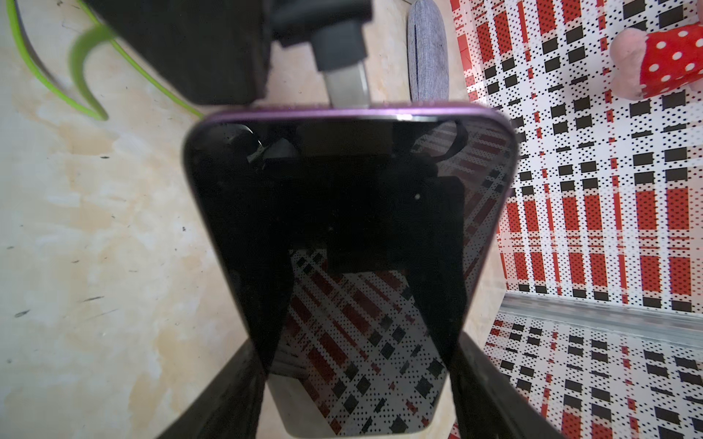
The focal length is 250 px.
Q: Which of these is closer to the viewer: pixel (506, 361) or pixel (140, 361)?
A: Pixel (140, 361)
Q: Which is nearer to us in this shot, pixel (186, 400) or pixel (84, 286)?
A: Pixel (84, 286)
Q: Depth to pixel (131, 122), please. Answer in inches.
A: ~5.6 inches
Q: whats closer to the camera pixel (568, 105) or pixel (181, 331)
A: Pixel (181, 331)
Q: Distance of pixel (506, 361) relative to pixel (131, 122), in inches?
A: ~26.2 inches
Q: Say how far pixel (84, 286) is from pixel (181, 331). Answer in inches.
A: ~2.1 inches
